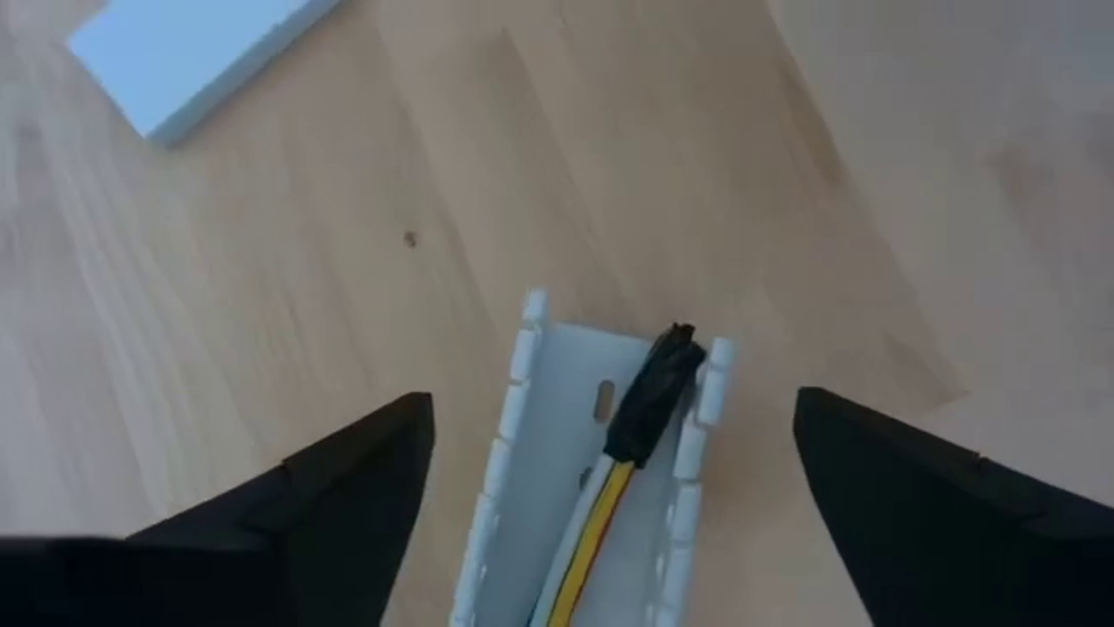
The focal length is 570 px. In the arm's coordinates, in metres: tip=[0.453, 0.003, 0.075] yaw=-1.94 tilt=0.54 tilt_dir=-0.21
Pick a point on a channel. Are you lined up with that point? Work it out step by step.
Channel: at (542, 434)
Where the gripper would land: (615, 419)
Gap right in the image ≈ -0.023 m
Gap up in the image ≈ -0.005 m
Image right, in the arm's axes = (cos(yaw), sin(yaw)) = (cos(-1.94), sin(-1.94)) = (-0.361, -0.933)
Image up, in the arm's axes = (-sin(yaw), cos(yaw)) = (0.933, -0.361)
Move = gap right × image right + gap up × image up = -0.023 × (-0.361, -0.933) + (-0.005) × (0.933, -0.361) = (0.004, 0.023) m
Target = tip + move = (0.453, 0.003) + (0.004, 0.023) = (0.457, 0.026) m
Distance to move = √(0.004² + 0.023²) = 0.023 m
Lined up (within 0.02 m)? 0.023 ≥ 0.02, so no
